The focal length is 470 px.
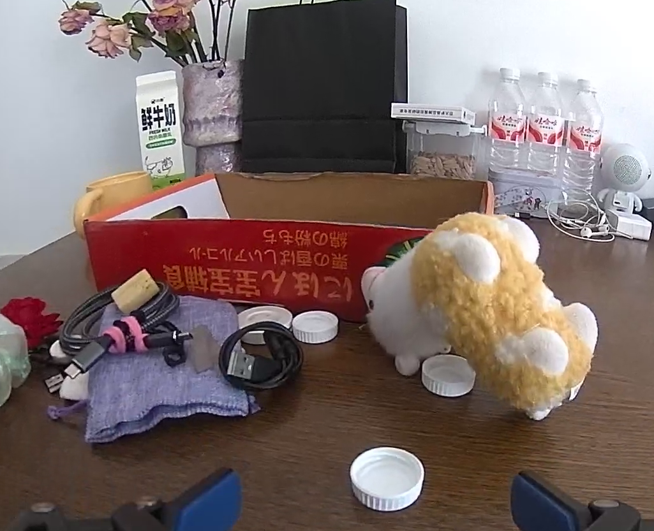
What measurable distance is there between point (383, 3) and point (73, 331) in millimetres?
599

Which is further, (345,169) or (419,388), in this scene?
(345,169)

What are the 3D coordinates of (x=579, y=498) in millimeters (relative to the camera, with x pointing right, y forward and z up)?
(108, 164, -96)

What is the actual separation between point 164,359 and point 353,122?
534 mm

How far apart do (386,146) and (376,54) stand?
0.473ft

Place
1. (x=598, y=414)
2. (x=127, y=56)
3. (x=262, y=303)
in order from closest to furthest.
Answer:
(x=598, y=414) < (x=262, y=303) < (x=127, y=56)

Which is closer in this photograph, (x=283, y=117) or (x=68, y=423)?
(x=68, y=423)

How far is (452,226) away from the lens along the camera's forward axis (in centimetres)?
21.0

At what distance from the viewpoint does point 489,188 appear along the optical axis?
16.96 inches

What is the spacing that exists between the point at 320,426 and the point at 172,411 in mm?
75

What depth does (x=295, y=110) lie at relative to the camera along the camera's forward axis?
2.393 ft

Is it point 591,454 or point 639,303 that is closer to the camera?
point 591,454

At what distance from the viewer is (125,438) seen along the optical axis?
0.711 feet

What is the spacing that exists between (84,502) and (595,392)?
278mm

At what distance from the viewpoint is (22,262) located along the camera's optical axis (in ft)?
1.810

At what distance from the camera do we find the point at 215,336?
0.287 meters

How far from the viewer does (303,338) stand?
0.302m

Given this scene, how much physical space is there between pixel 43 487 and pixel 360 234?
0.763 feet

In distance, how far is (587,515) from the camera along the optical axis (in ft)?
0.262

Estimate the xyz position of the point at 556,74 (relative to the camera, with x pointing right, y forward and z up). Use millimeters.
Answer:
(354, 667, 331)

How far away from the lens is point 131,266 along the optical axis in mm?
371

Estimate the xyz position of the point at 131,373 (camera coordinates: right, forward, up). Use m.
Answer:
(-0.111, 0.246, -0.056)

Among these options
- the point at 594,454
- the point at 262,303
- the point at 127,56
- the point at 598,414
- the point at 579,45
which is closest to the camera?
the point at 594,454
